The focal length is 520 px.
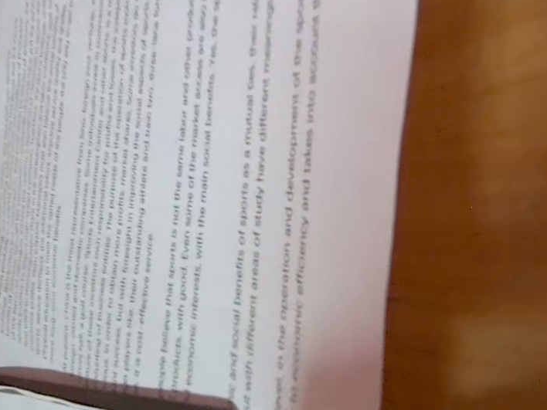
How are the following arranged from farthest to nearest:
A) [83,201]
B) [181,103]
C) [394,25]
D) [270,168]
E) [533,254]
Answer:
[83,201], [181,103], [270,168], [394,25], [533,254]

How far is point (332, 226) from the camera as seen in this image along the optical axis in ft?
0.363

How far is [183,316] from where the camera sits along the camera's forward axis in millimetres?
145

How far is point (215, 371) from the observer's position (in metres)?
0.135

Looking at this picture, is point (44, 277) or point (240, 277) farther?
point (44, 277)

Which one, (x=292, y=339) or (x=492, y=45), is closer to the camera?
(x=492, y=45)

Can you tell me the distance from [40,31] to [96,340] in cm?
13.0

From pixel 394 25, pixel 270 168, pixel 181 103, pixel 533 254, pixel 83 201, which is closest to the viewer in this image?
pixel 533 254

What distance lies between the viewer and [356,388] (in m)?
0.104

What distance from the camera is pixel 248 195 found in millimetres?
130

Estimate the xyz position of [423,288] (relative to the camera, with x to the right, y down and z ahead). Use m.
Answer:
(0.028, 0.015, 0.096)

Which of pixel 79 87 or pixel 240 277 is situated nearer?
pixel 240 277

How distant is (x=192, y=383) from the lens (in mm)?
141

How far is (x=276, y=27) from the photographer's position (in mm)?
126

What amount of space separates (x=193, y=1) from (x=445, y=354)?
113 millimetres

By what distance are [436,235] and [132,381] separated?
0.110 metres

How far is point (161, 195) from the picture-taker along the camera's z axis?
0.513ft

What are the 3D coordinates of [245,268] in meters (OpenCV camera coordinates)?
(-0.007, 0.015, 0.128)

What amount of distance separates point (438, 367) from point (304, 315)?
0.033 meters

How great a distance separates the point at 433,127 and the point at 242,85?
0.055 m

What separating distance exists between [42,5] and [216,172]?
5.64 inches

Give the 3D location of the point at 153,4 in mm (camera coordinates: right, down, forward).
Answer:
(-37, -58, 166)

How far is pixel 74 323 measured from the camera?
19.1 cm
